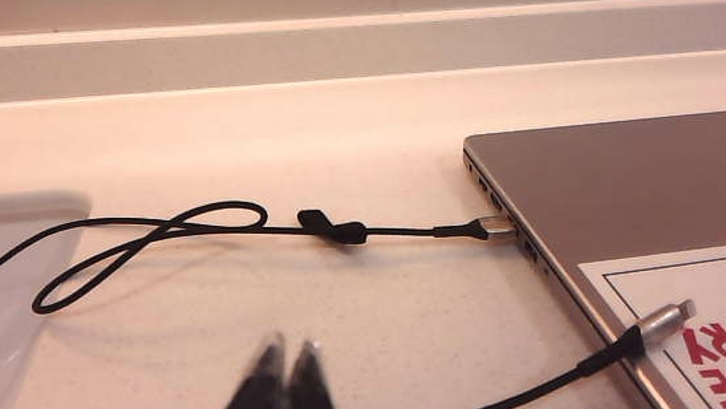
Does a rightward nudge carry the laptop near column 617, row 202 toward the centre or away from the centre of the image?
away from the centre
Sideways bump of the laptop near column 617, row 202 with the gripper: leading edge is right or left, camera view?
right
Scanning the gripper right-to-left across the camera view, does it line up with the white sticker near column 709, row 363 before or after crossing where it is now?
before
